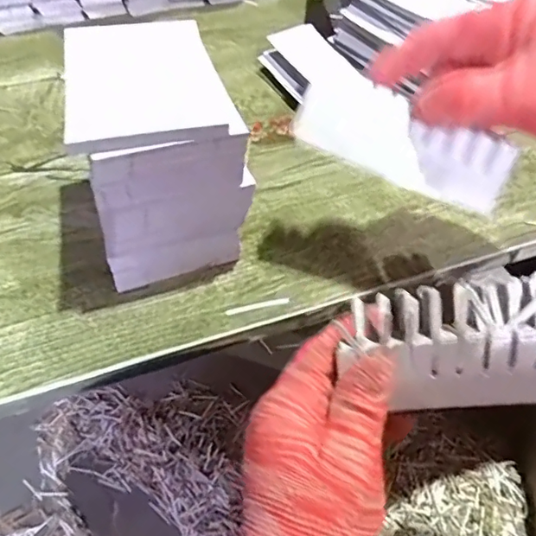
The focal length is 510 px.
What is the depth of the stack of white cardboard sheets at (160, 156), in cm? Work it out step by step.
Edge pixels: (160, 20), (158, 281)
Actual span ≈ 16.1 cm
Apparent span = sqrt((160 - 158)^2 + (281 - 20)^2) = 261 px
Depth = focal length * actual span / apparent span = 510 * 16.1 / 261 = 31.5 cm
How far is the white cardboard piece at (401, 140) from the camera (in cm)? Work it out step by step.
Edge pixels: (303, 95), (505, 184)
Actual span ≈ 12.0 cm
Apparent span = sqrt((505 - 303)^2 + (184 - 95)^2) = 221 px
Depth = focal length * actual span / apparent span = 510 * 12.0 / 221 = 27.7 cm
